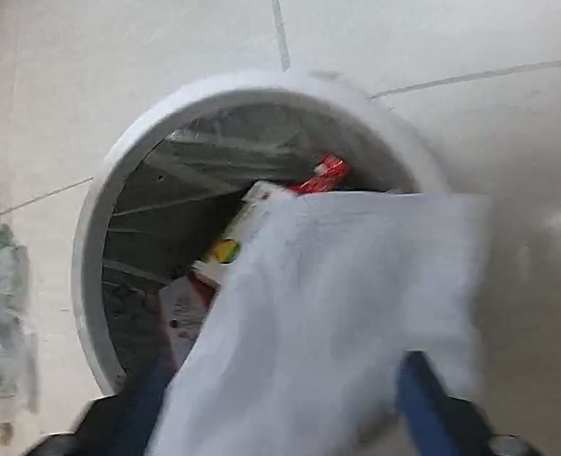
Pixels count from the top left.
**Question:** farther from camera: pixel [305, 129] than pixel [432, 77]? Reply YES or NO.
**Answer:** NO

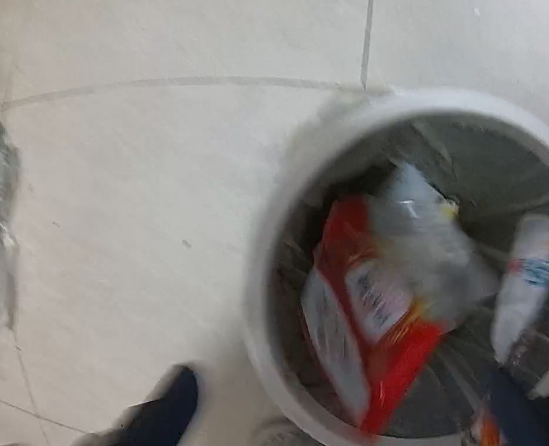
**Question:** farther from camera: pixel [437, 109] than pixel [41, 307]? Reply YES or NO.
**Answer:** NO

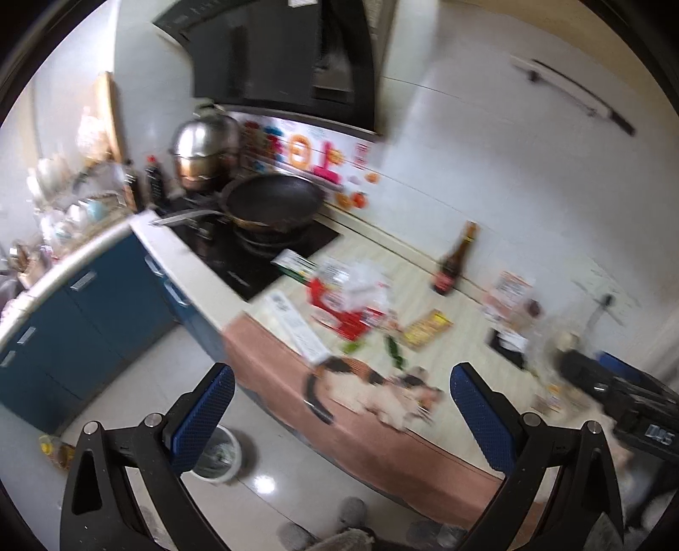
**Question:** farther from camera: pixel [491, 254] than pixel [456, 459]? Reply YES or NO.
**Answer:** YES

